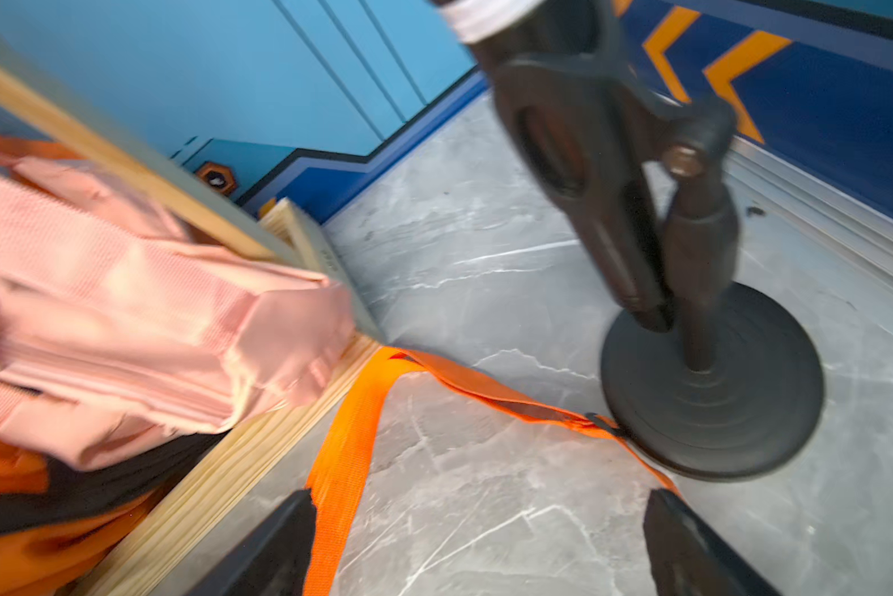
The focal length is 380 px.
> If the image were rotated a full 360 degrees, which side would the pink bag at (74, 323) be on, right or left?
Left.
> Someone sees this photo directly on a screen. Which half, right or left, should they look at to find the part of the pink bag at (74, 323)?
Left.
